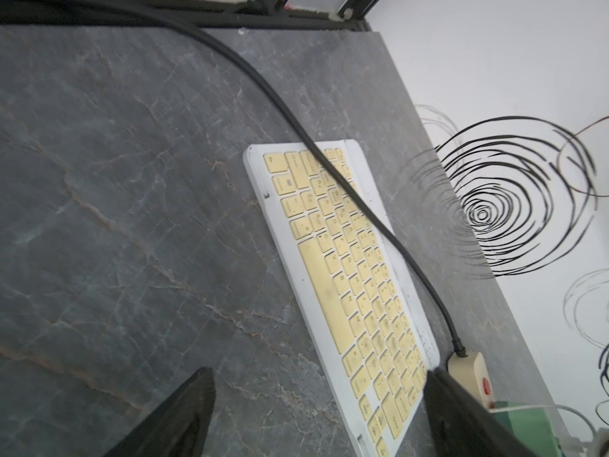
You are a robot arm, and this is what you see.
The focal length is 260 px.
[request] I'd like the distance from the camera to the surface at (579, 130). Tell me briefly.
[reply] Its depth is about 379 millimeters.
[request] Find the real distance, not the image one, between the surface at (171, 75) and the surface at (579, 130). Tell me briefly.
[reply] About 567 millimeters, straight-line.
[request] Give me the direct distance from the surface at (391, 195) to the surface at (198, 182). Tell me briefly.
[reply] About 228 millimeters, straight-line.
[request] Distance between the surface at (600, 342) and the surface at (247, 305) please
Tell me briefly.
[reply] Approximately 753 millimeters.
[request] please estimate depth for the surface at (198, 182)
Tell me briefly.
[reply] I'd estimate 159 millimeters.
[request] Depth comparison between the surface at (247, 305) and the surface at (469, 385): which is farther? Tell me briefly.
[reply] The surface at (469, 385) is further.
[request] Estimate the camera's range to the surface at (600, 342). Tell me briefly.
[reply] Looks like 487 millimeters.
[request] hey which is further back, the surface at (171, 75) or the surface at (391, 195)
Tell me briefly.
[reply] I'd go with the surface at (391, 195).
